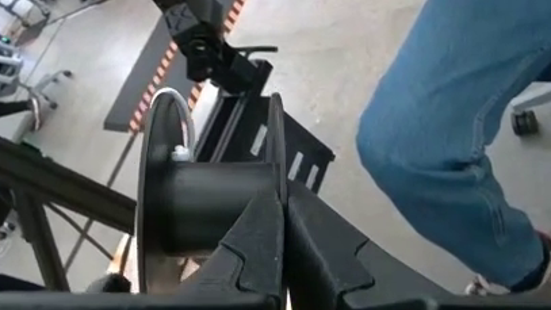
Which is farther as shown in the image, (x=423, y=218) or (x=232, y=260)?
(x=423, y=218)

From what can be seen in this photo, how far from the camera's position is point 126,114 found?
2.61 m

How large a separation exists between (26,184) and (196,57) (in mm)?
263

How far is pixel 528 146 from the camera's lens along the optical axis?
1.12 meters

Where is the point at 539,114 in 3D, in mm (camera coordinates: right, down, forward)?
(658, -103, 1131)

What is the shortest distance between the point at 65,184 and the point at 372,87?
3.945ft

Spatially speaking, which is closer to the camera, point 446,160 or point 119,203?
point 119,203

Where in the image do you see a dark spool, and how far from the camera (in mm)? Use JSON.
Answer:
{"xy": [195, 199], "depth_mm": 120}

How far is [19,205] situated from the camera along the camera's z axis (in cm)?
43.8

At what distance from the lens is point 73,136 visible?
3099 millimetres

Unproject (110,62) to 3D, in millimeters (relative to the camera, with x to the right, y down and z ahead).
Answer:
(-1288, -716, 3295)

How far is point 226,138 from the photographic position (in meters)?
0.62

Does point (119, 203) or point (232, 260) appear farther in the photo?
point (119, 203)

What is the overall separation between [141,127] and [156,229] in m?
2.42

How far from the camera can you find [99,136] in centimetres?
276.1

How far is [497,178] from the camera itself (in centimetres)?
113.5

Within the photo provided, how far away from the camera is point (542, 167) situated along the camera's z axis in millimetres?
1077

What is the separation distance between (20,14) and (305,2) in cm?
406.4
